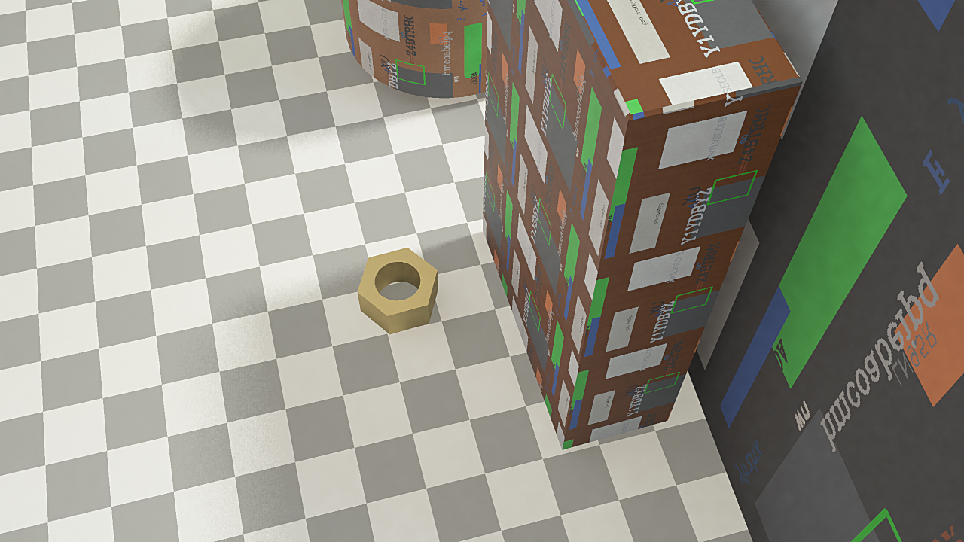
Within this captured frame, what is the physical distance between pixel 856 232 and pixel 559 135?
0.074m

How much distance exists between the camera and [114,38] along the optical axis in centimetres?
44.7

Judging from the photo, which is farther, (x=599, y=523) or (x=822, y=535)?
(x=599, y=523)

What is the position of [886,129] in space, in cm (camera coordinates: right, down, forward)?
(8.2, -2.9, 20.6)

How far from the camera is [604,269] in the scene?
9.88 inches

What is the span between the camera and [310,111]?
426 millimetres

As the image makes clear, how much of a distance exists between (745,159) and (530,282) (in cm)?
11.5

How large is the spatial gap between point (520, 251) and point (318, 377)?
0.086 m

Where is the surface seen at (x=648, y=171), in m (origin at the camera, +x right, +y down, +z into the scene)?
(0.036, -0.022, 0.221)

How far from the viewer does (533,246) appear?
314mm

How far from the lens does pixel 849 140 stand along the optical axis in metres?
0.222

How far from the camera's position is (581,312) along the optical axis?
10.85 inches

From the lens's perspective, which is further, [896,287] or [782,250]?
[782,250]

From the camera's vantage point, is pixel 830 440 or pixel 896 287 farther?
pixel 830 440

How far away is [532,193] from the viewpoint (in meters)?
0.299

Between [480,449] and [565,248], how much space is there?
100 millimetres

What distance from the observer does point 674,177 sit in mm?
226

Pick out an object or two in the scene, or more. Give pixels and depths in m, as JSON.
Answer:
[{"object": "box", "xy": [623, 187], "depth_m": 0.223}]
